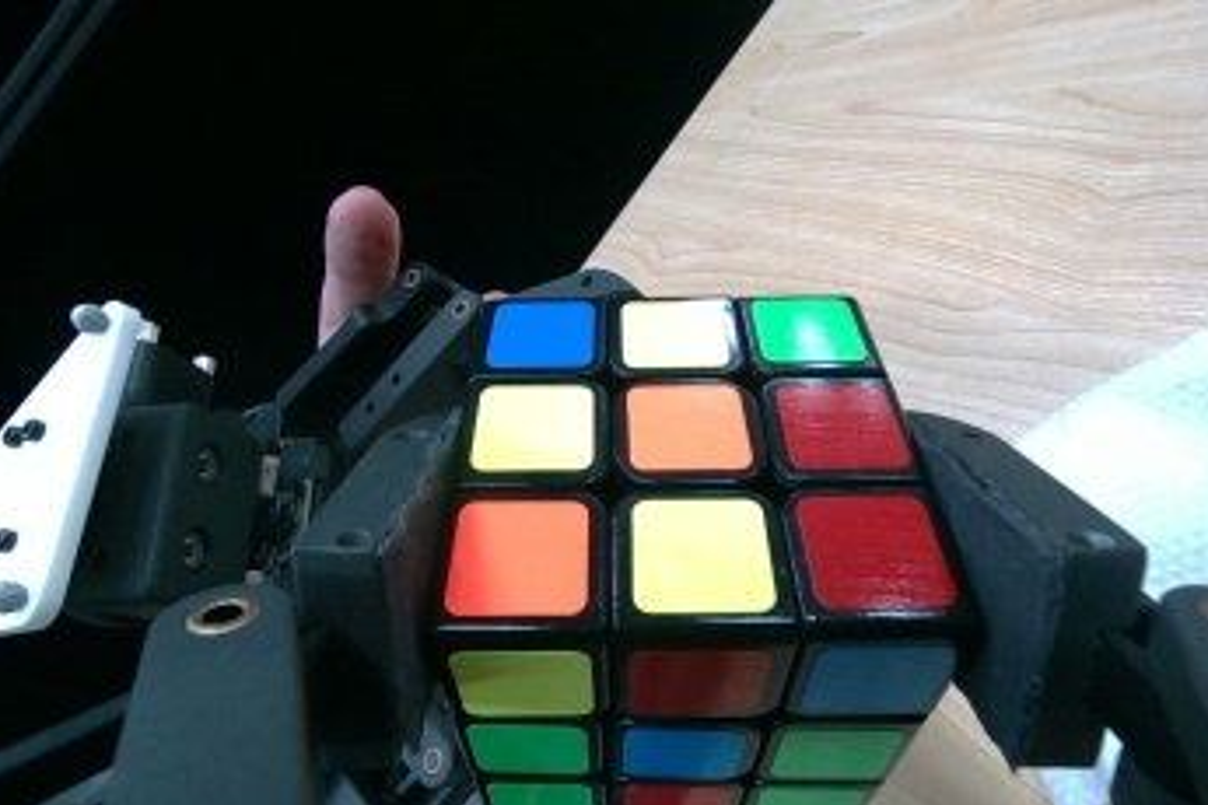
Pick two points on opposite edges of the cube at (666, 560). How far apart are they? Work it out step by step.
True size ≈ 5.5 cm
Opposite edges: (442, 560), (954, 560)
Size in pixels = 954 − 442 = 512 px
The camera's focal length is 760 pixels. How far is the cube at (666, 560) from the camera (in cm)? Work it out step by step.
Depth = focal length × true size / size in pixels = 760 × 5.5 / 512 = 8.2 cm
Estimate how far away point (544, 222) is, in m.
1.113
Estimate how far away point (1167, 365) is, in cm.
20.8
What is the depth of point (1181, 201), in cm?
23.0
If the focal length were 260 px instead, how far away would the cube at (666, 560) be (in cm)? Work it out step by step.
Depth = focal length × true size / size in pixels = 260 × 5.5 / 512 = 2.8 cm
